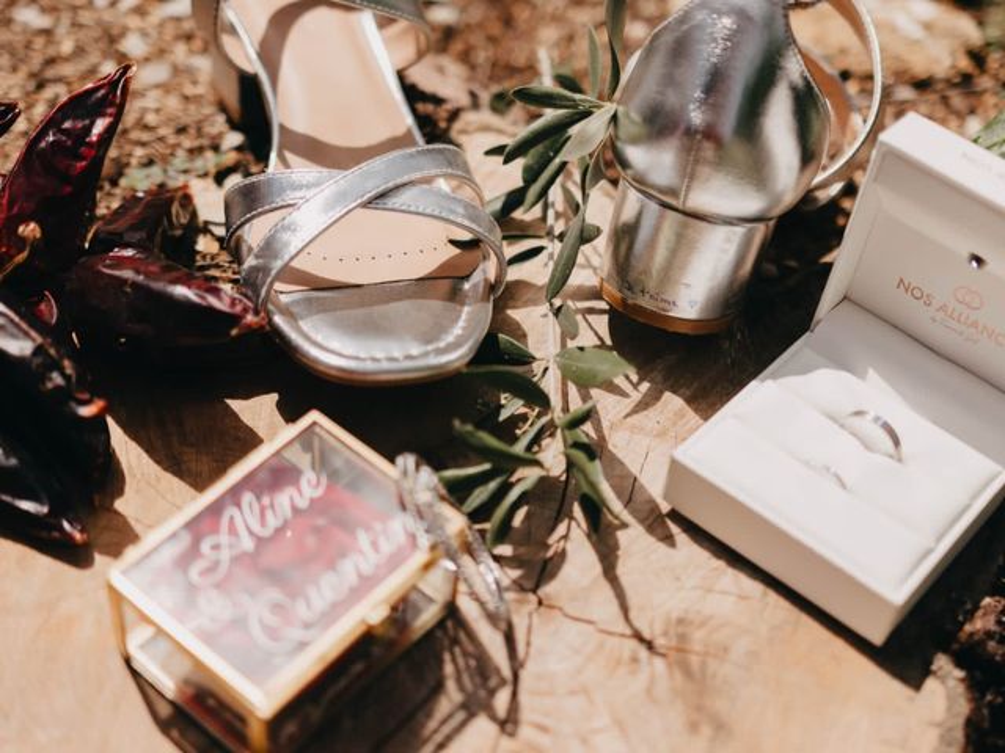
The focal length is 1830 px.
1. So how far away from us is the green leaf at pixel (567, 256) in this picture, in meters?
about 0.57 m
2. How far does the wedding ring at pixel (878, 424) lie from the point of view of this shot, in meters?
about 0.55 m
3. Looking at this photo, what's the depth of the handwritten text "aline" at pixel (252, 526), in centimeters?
about 50 cm
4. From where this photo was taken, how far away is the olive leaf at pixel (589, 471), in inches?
about 21 in
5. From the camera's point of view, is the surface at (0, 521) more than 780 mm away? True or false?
false
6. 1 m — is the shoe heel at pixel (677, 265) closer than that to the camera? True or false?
true
